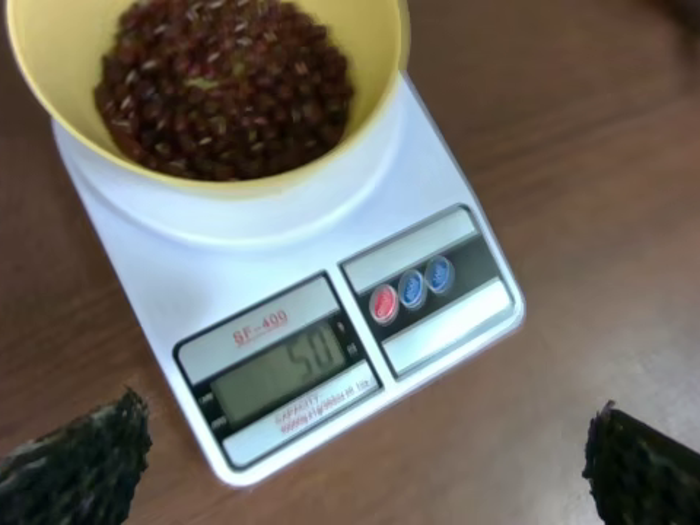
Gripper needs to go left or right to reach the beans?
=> left
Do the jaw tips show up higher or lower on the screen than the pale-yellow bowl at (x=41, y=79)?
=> Lower.
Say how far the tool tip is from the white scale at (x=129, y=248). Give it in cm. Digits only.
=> 13.8
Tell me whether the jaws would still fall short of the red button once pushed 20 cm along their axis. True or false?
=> False.
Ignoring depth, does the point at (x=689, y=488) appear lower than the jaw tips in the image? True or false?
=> True.
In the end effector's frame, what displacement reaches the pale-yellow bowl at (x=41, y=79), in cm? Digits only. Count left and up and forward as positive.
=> [9.9, 6.0, 7.8]
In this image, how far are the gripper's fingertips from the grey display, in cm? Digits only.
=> 10.3
